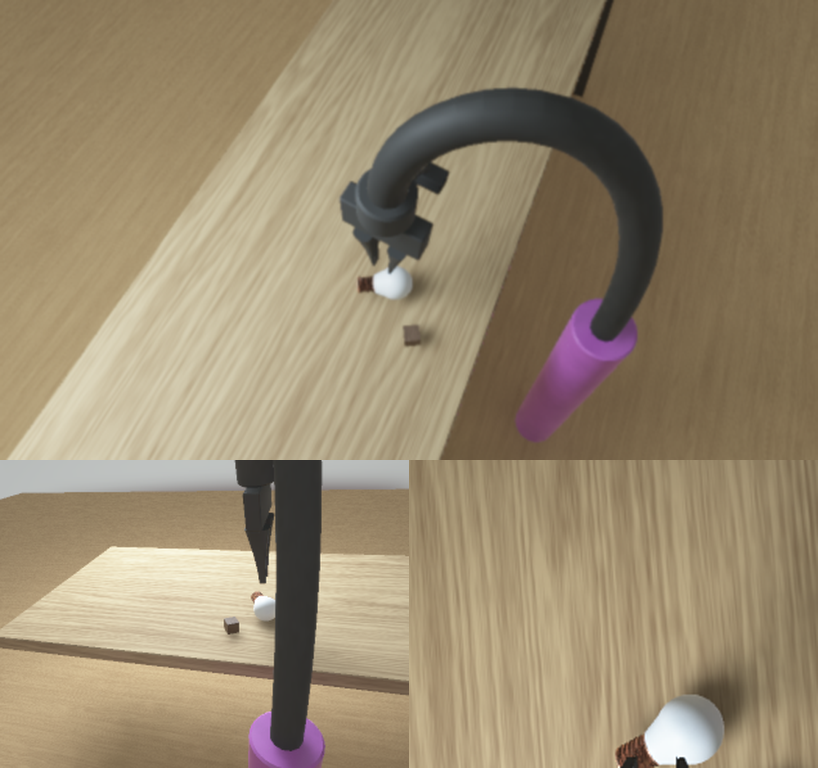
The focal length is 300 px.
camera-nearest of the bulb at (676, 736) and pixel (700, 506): The bulb at (676, 736).
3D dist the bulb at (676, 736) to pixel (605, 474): 21.9 centimeters.
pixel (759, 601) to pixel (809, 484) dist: 9.4 centimeters.
